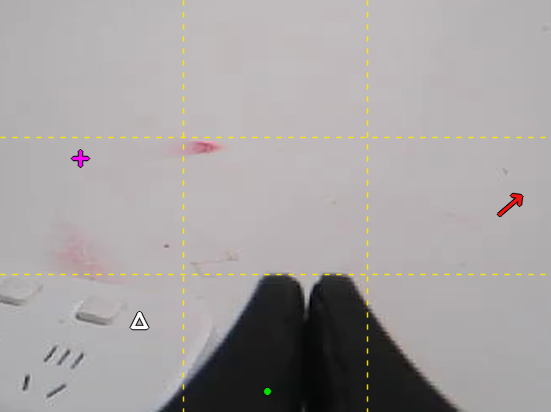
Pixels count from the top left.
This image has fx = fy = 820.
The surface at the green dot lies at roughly 8.5 cm from the camera.
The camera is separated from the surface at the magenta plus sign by 48.3 cm.
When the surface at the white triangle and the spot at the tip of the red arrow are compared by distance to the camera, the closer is the surface at the white triangle.
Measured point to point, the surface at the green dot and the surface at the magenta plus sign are 41.7 cm apart.
